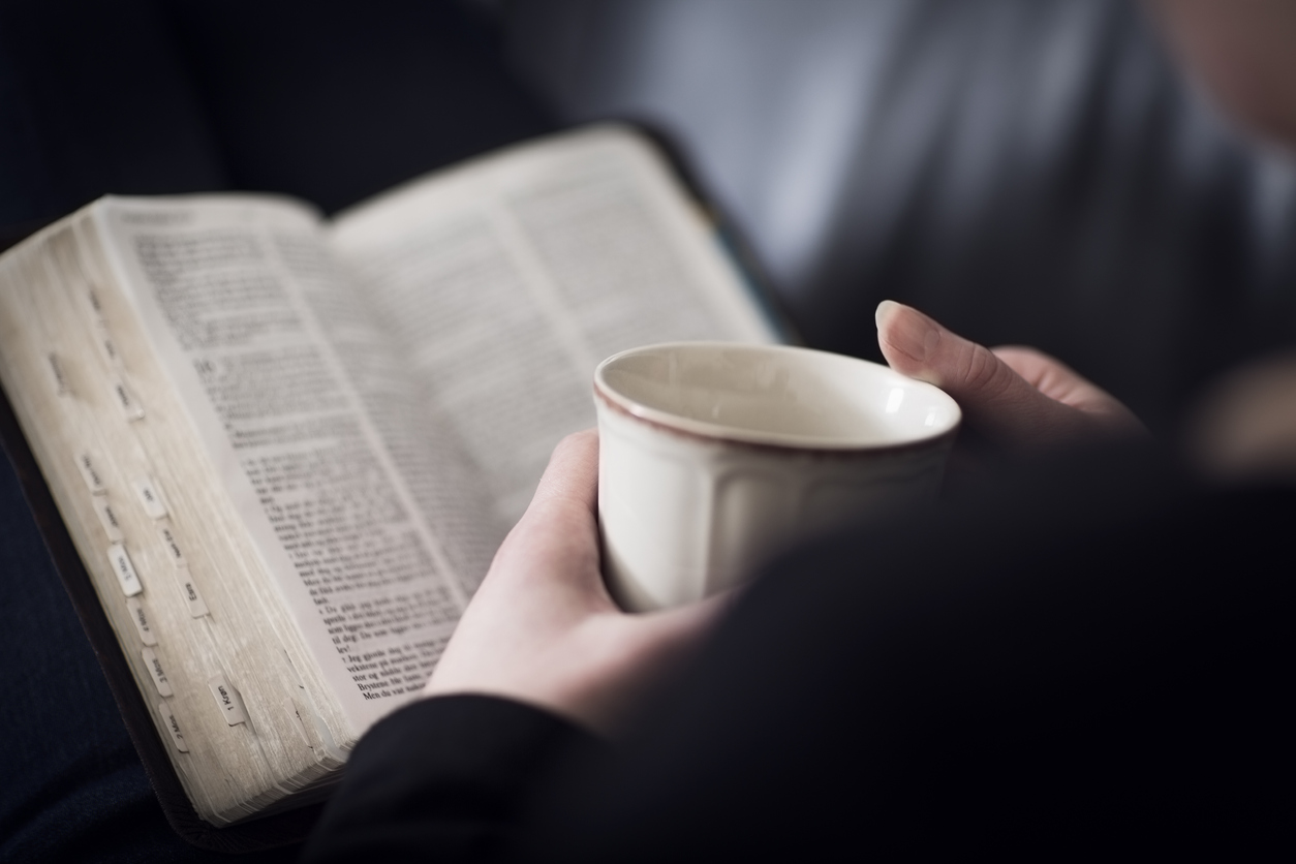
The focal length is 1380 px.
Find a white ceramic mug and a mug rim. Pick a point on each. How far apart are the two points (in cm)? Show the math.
White ceramic mug: at (749, 459), depth ≈ 30.5 cm
Mug rim: at (773, 437), depth ≈ 30.3 cm
Gap across the image ≈ 0.7 cm
Depth gap = 30.5 − 30.3 = 0.2 cm
Total distance = √(gap across the image² + depth gap²) = √(0.7² + 0.2²) = 0.7 cm
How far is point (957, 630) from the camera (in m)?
0.257
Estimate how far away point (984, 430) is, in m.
0.396
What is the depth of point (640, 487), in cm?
32.6
